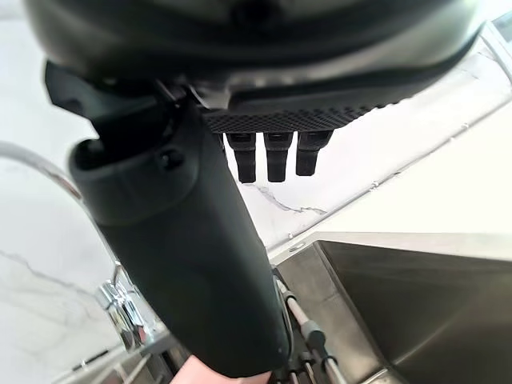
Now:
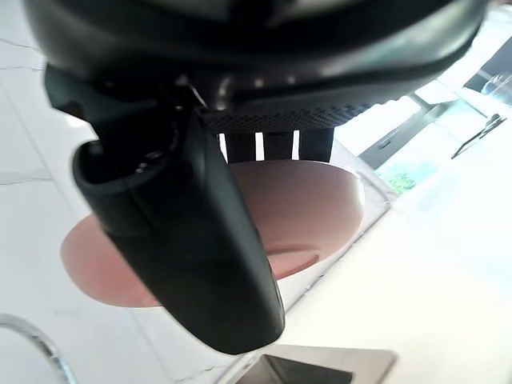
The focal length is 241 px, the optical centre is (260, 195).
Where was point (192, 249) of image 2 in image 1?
on the gripper
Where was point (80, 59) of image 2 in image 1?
on the gripper
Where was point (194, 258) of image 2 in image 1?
on the gripper
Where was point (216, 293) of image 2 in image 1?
on the gripper
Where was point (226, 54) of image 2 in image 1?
on the gripper
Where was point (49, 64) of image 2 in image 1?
on the gripper
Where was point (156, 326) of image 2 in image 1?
hidden
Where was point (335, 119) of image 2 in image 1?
on the gripper
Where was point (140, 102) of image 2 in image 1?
on the gripper
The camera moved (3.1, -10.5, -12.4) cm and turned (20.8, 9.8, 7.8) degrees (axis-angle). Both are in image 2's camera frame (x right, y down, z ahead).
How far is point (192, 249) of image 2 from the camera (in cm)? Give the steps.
Same point in image 1: it moves with the camera, so can't triangulate
Estimated depth: about 5.9 cm
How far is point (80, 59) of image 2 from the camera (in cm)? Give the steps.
Same point in image 1: it moves with the camera, so can't triangulate
Estimated depth: about 4.5 cm
